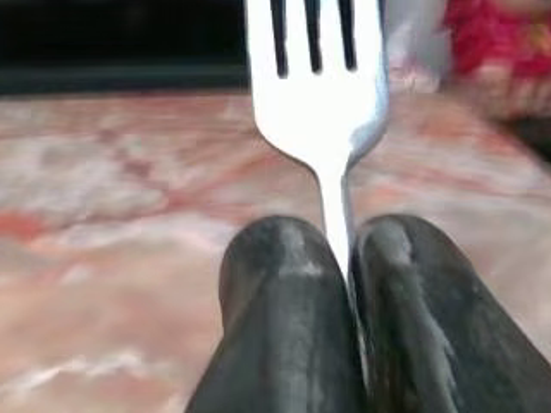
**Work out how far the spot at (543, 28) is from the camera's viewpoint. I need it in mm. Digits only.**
1335

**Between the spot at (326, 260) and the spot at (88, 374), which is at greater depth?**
spot at (88, 374)

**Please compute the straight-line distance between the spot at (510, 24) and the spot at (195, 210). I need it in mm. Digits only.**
1012

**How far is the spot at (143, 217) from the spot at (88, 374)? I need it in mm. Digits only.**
186

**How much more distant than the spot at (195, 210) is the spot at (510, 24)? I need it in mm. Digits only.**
815

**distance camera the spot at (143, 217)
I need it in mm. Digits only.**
498

